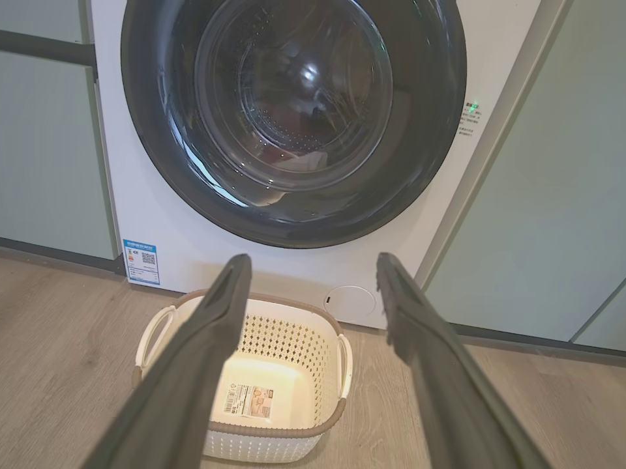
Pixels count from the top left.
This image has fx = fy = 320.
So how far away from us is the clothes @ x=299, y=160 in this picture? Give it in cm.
55 cm
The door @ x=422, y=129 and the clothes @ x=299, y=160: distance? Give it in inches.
8 in
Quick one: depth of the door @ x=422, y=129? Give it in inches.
18 in
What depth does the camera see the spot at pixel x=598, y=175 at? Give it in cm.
52 cm
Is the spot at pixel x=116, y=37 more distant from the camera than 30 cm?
Yes
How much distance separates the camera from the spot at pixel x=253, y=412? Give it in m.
0.57 m
